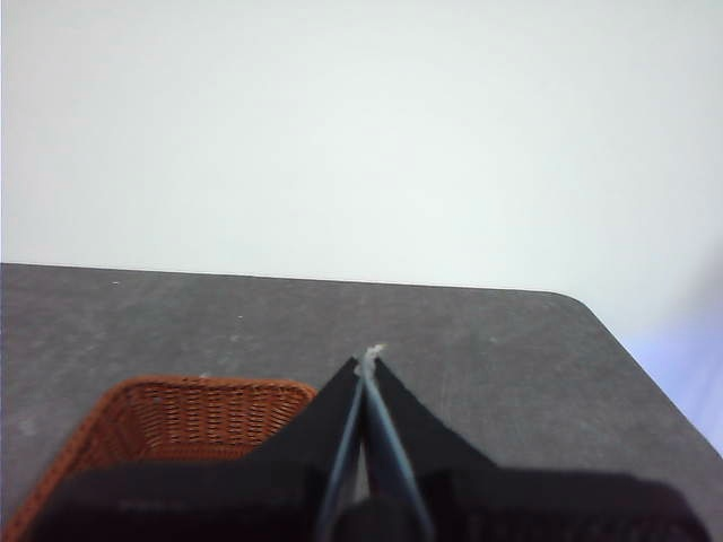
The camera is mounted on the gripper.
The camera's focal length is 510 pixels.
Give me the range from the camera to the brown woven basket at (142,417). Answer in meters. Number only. 0.455
